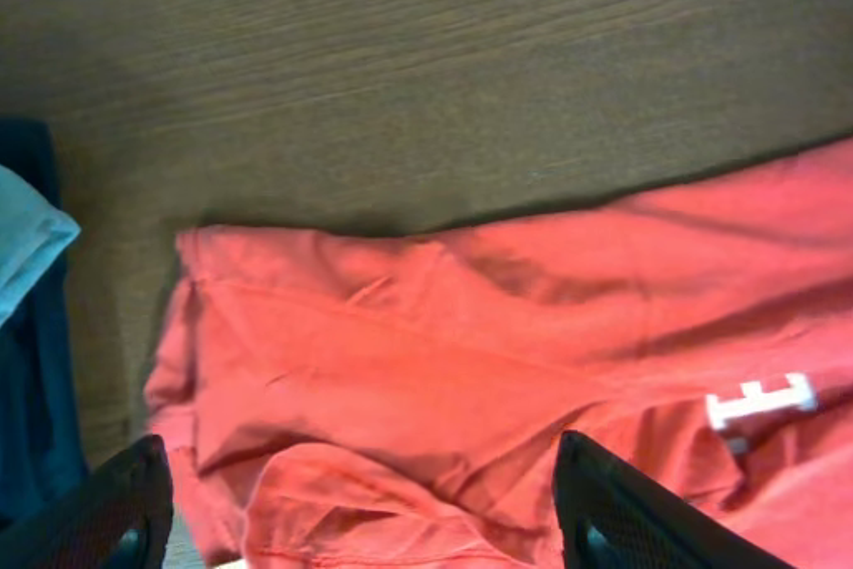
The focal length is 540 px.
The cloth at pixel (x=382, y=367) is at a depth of 282 mm.
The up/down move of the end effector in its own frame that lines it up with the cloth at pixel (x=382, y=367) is 97 mm down.
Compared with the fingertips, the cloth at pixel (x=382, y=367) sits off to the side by 8 mm to the right.
